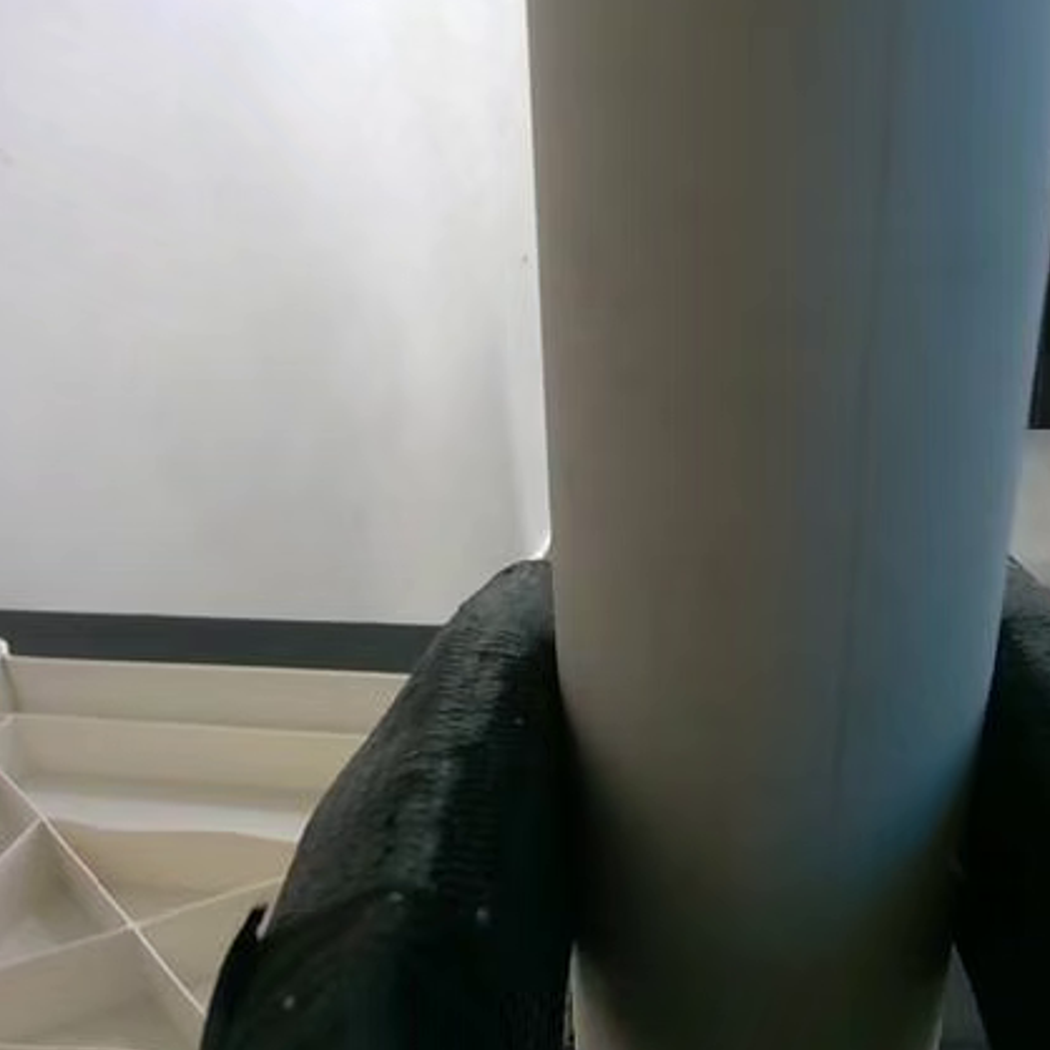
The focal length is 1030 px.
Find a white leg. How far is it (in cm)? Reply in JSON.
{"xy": [802, 69], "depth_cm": 5.1}
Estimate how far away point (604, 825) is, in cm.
7.0
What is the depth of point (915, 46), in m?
0.052
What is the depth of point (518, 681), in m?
0.069
